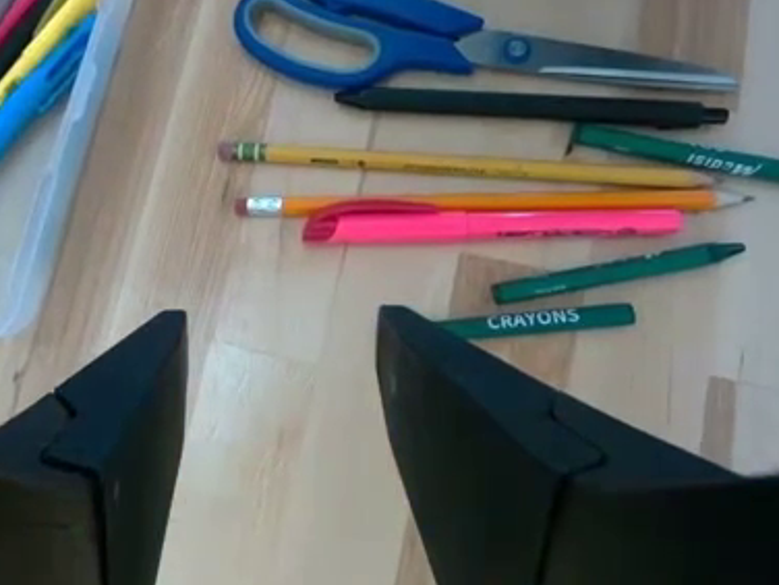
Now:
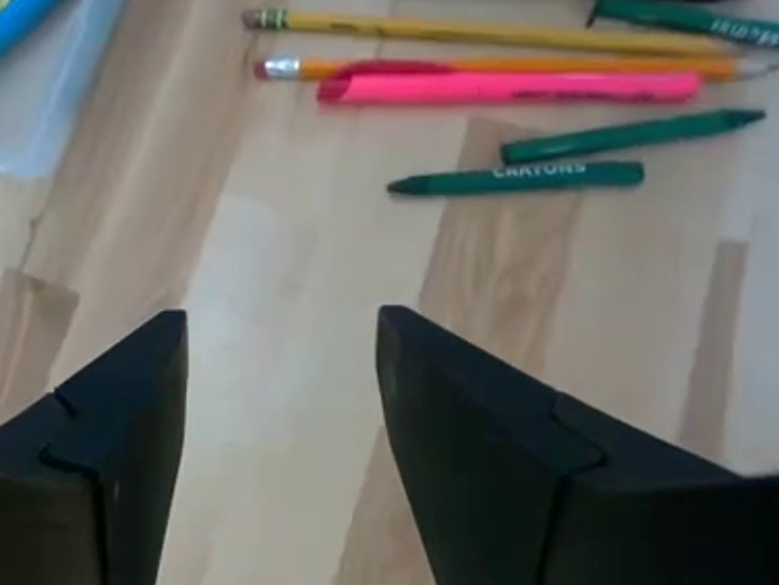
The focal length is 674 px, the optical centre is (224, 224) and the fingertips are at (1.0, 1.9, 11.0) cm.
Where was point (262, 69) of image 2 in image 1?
[242, 207]
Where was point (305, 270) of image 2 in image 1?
[304, 423]
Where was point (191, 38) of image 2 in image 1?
[165, 172]
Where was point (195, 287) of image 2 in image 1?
[191, 435]
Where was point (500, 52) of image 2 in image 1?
[483, 186]
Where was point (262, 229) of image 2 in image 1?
[254, 379]
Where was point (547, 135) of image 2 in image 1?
[537, 274]
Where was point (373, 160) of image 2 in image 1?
[365, 303]
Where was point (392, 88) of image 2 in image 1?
[378, 226]
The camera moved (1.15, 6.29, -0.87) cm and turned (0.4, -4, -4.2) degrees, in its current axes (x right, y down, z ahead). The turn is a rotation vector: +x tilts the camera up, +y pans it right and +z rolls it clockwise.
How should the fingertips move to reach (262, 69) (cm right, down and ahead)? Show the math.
Match in image 1: (242, 207)
Lens distortion: small
Corrected for the turn = (242, 207) rotated by (-0.4, 4, 4.2) degrees = (290, 215)
Disparity in y = 215 - 69 = 146 px
Pixels from centre = 215 - 224 = -9 px
Depth = (focal length · move down - pixels from centre · move ahead) / disparity = (674 · 6.29 - (-9) · (-0.87)) / 146 = (4239.46 - 7.83) / 146 = 4231.63 / 146 = 29.0 cm
Right of the camera = (x - centre x) · depth / focal length = (262 - 224) · 29.0 / 674 = 1.6 cm
Down from the camera = (y - centre y) · depth / focal length = (69 - 224) · 29.0 / 674 = -6.7 cm
Offset = (right, down, depth) - fingertips = (1.6, -6.7, 29.0) - (1.0, 1.9, 11.0) = (0.6, -8.6, 18.0) cm
Between the fingers? no
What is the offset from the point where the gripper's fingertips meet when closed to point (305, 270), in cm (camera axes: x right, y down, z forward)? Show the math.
Match in image 1: (304, 423)
Lens distortion: small
Corrected for the turn = (304, 423) rotated by (-0.4, 4, 4.2) degrees = (337, 437)
Disparity in y = 437 - 270 = 167 px
Pixels from centre = 437 - 224 = 213 px
Depth = (focal length · move down - pixels from centre · move ahead) / disparity = (674 · 6.29 - 213 · (-0.87)) / 167 = (4239.46 - (-185.31)) / 167 = 4424.77 / 167 = 26.5 cm
Right of the camera = (x - centre x) · depth / focal length = (305 - 224) · 26.5 / 674 = 3.2 cm
Down from the camera = (y - centre y) · depth / focal length = (270 - 224) · 26.5 / 674 = 1.8 cm
Offset = (right, down, depth) - fingertips = (3.2, 1.8, 26.5) - (1.0, 1.9, 11.0) = (2.2, -0.1, 15.5) cm
Between the fingers? no
